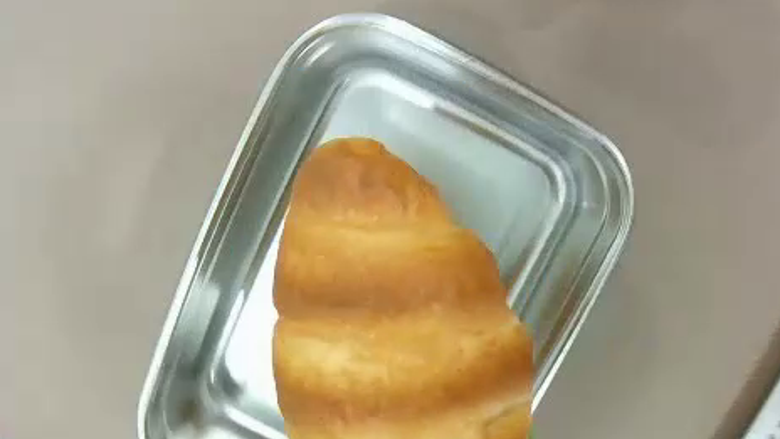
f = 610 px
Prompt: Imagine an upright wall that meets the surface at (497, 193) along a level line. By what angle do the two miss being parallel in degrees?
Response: About 87°.

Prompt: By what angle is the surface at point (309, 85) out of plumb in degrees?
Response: About 10°.

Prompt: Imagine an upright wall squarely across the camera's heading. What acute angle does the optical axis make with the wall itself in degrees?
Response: About 9°.

